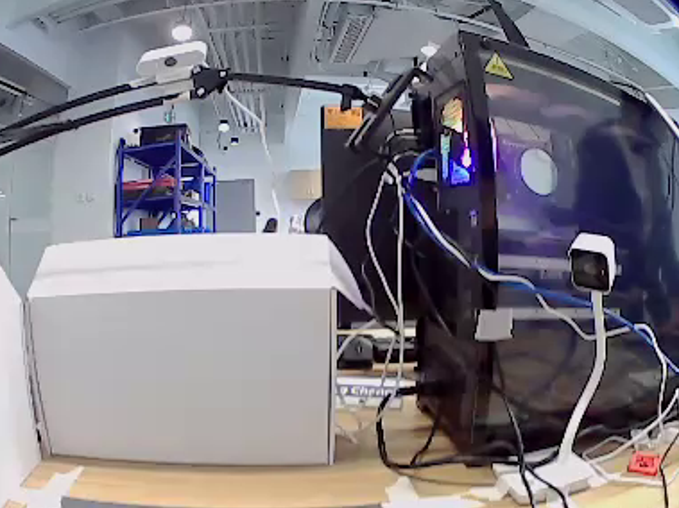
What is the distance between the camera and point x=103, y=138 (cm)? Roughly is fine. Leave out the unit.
458
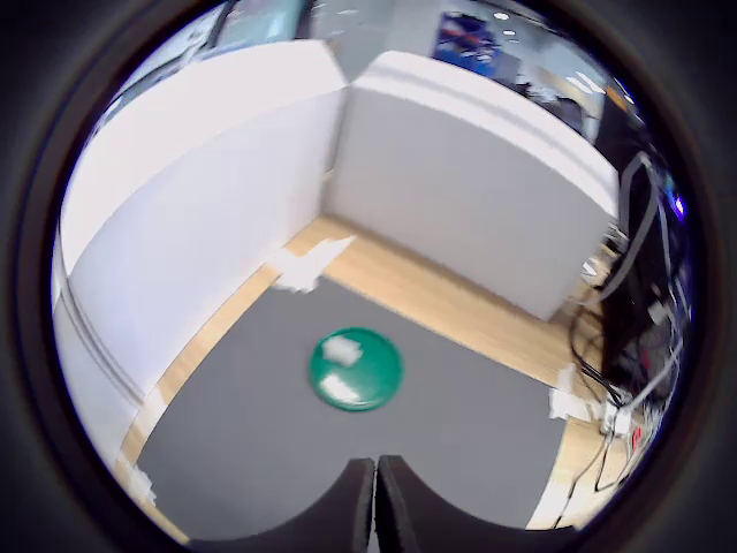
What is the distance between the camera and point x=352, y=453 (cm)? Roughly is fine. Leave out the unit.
24
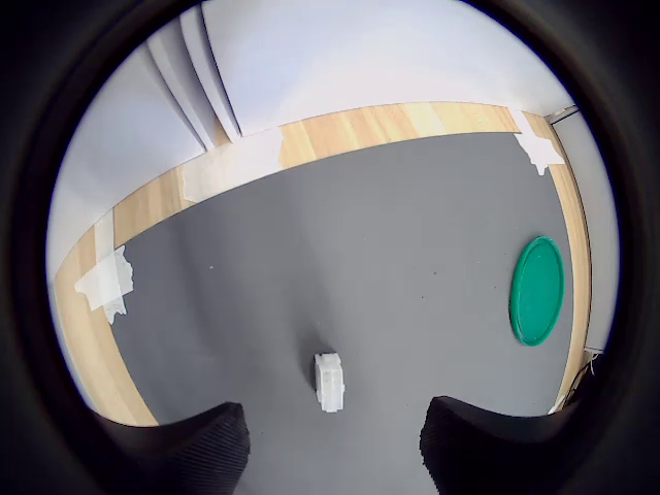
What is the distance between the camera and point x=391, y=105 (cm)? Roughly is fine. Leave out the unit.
16
